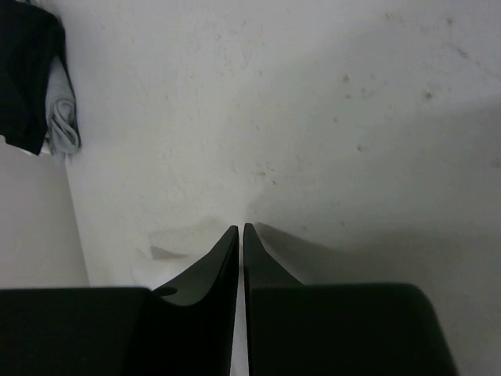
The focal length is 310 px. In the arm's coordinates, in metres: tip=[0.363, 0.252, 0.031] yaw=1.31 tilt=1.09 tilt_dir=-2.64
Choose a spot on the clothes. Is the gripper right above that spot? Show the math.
Clothes: pixel (27, 77)
Going straight down, the gripper lands at: (252, 228)
Error right in the picture: about -0.406 m
Error up in the picture: about 0.129 m
Picture right, in the arm's axes = (cos(yaw), sin(yaw)) = (cos(1.31), sin(1.31)) = (0.258, 0.966)
Picture up, in the arm's axes = (-sin(yaw), cos(yaw)) = (-0.966, 0.258)
Move = error right * picture right + error up * picture up = -0.406 * (0.258, 0.966) + 0.129 * (-0.966, 0.258) = (-0.229, -0.359) m
Target = tip + move = (0.363, 0.252) + (-0.229, -0.359) = (0.134, -0.107) m
Distance to move = sqrt((-0.229)^2 + (-0.359)^2) = 0.426 m
Lined up (within 0.02 m)? 0.426 >= 0.02, so no
